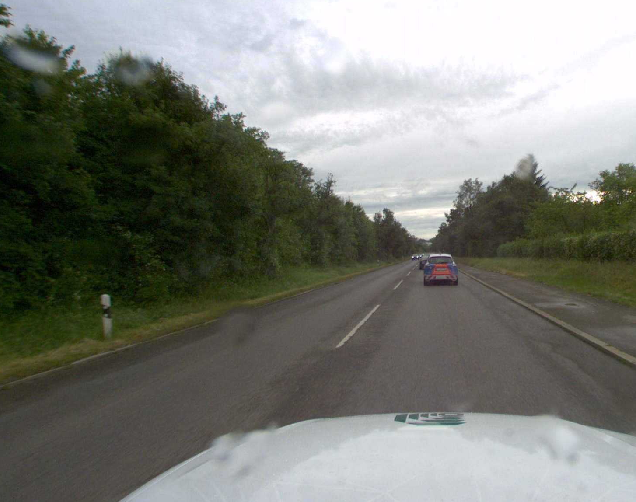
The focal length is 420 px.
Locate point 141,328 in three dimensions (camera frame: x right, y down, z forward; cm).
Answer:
(-383, 177, 1109)

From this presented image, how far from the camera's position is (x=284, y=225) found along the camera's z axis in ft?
104

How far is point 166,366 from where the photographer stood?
289 inches

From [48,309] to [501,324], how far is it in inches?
473

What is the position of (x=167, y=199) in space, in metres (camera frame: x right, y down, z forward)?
(-4.71, -1.69, 15.86)

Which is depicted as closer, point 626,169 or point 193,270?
point 193,270

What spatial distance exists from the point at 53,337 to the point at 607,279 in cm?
1806

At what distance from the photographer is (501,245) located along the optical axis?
43570mm

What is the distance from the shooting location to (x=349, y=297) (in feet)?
54.9

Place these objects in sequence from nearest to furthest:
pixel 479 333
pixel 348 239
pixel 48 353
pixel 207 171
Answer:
pixel 479 333
pixel 48 353
pixel 207 171
pixel 348 239

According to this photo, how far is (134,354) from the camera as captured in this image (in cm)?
877

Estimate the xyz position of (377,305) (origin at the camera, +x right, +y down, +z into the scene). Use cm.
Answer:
(189, 162, 1280)

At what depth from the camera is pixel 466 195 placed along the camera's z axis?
7287 centimetres

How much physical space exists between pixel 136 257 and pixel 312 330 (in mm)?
8869

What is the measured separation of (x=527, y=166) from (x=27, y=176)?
2364 inches

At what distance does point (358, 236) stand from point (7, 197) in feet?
167

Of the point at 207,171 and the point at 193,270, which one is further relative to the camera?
the point at 193,270

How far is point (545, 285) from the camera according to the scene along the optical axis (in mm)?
15248

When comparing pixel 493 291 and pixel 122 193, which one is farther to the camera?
pixel 122 193

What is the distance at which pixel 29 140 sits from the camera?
36.9 feet

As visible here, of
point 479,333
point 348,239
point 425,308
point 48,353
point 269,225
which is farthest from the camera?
point 348,239

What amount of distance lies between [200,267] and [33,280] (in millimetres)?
6975

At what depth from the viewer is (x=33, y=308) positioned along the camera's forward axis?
13.5 meters
